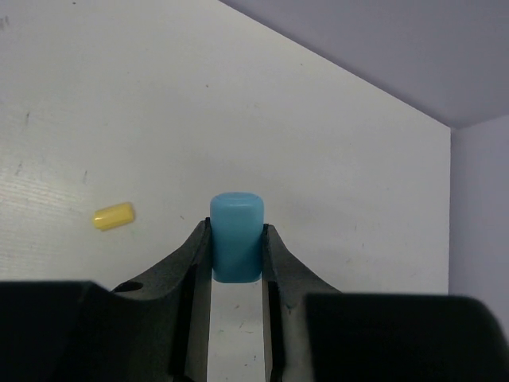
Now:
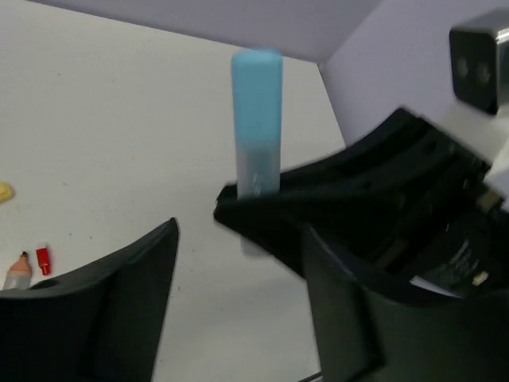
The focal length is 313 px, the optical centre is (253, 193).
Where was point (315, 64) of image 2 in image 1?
[447, 127]
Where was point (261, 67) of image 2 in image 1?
moved
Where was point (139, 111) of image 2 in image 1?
[269, 147]
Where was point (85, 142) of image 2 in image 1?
[211, 173]
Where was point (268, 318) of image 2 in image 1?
out of view
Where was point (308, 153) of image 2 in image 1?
[411, 232]
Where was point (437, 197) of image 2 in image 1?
moved
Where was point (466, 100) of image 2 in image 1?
moved
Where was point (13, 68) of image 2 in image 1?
[166, 69]
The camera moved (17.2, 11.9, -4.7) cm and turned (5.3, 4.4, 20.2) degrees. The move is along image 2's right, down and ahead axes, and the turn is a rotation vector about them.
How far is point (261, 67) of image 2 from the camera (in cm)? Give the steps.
In image 1: it moved, so can't triangulate
Estimated depth ≈ 13.6 cm
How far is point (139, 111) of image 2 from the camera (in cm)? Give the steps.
In image 1: (269, 147)
Lens distortion: small
Without the rotation = (269, 147) rotated by (-5.3, -4.4, -20.2) degrees = (234, 177)
Shift in x = 234 − 139 = 95 px
Pixels from centre = 234 − 253 = -19 px
Depth = (focal length × move right − pixels from centre × move ahead) / shift = (313 × 17.2 − (-19) × (-4.7)) / 95 = (5383.6 − 89.3) / 95 = 5294.3 / 95 = 55.7 cm
